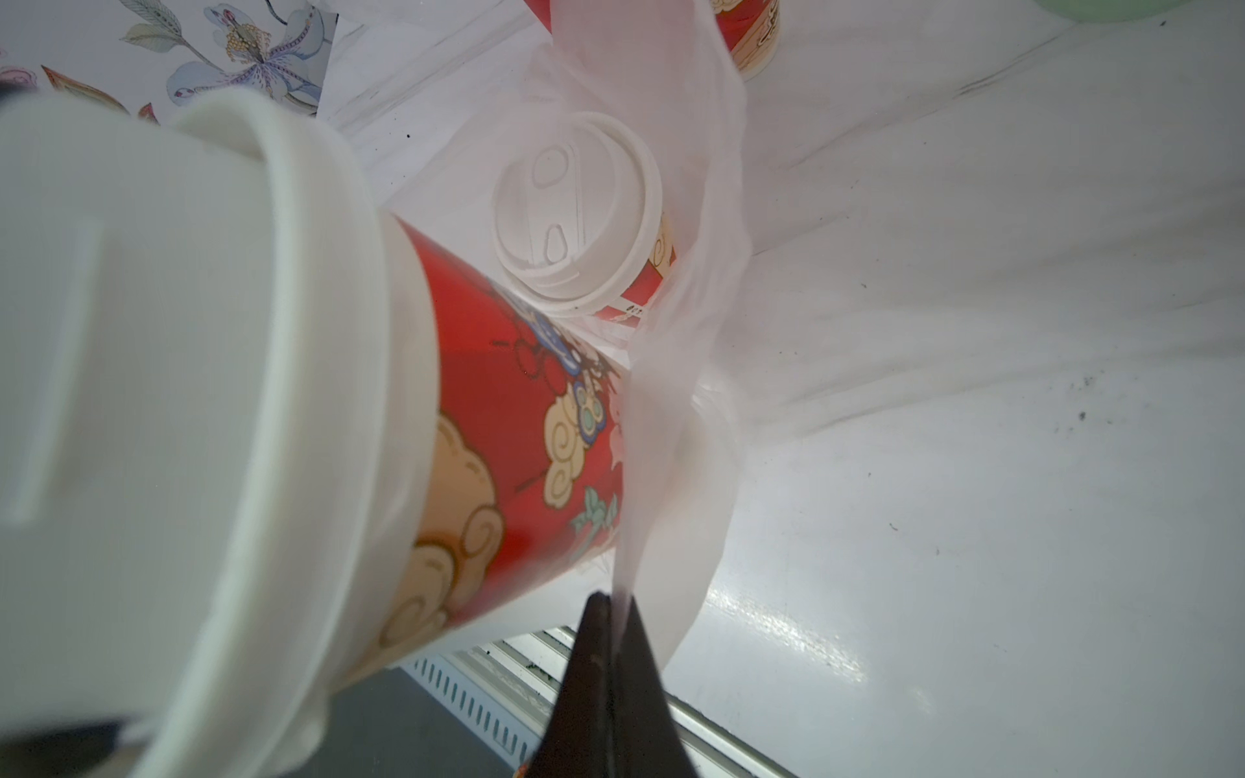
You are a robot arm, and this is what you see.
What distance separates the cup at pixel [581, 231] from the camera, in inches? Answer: approximately 7.2 in
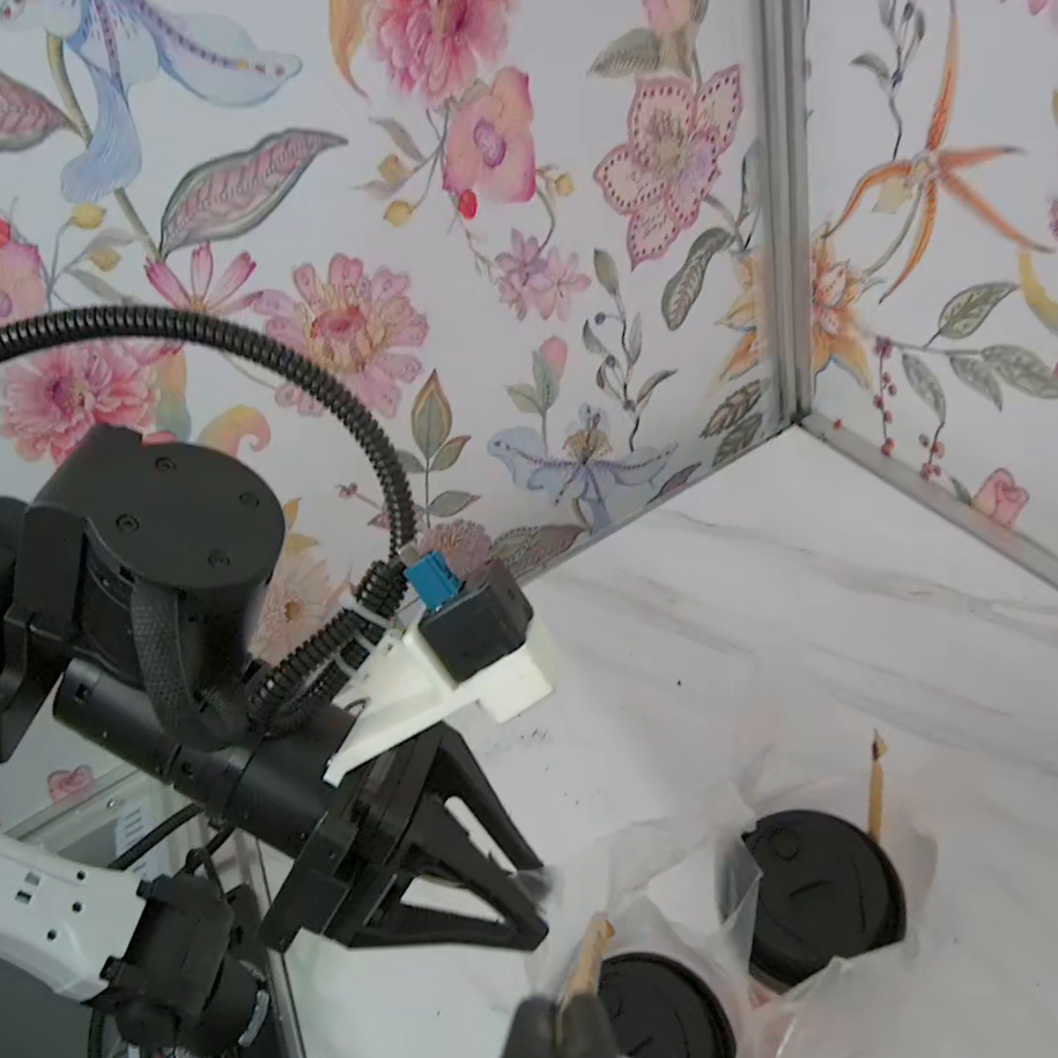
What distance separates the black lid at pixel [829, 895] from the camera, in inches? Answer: approximately 14.4 in
